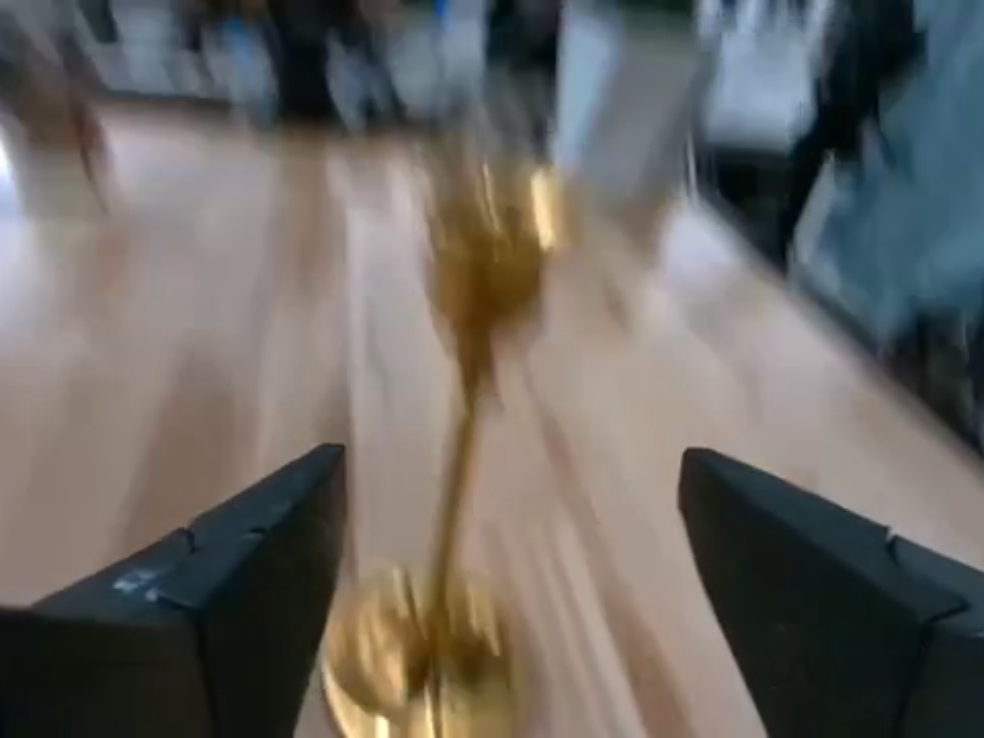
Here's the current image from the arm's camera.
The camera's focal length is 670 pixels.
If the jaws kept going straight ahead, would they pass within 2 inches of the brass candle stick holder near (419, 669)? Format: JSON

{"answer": false}

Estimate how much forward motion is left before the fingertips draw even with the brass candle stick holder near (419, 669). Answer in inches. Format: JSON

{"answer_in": 2.8}

